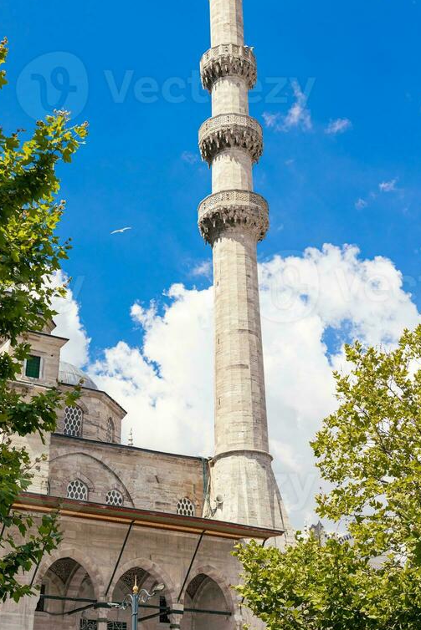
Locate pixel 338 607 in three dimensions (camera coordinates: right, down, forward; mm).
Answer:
(2300, 5251, 13694)

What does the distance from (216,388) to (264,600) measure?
15964 mm

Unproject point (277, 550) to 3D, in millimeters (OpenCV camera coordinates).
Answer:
(1454, 5113, 16527)

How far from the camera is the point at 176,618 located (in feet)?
78.2

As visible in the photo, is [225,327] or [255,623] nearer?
[255,623]

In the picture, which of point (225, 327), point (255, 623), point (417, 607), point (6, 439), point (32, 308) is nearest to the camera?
point (32, 308)

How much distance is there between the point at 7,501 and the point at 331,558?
8426 millimetres

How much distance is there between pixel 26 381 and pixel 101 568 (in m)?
6.97

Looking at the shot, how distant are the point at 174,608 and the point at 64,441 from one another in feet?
27.6

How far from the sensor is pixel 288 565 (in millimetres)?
15503

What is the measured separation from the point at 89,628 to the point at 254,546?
1238cm

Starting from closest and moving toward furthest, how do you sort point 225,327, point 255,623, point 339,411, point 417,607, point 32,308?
point 32,308 → point 417,607 → point 339,411 → point 255,623 → point 225,327

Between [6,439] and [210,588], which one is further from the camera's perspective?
[210,588]

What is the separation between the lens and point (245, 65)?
36708mm

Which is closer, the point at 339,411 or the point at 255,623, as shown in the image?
the point at 339,411

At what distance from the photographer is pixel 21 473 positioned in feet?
27.7

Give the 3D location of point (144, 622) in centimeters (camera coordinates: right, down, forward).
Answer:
(-233, 1088, 2692)

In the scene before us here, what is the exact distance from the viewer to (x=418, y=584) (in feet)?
42.0

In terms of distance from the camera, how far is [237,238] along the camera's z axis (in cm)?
3315

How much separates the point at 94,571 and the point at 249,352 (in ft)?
37.3

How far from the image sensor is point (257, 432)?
2949cm

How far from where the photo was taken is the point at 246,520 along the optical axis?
2735 centimetres

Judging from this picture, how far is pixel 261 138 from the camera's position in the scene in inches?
1403
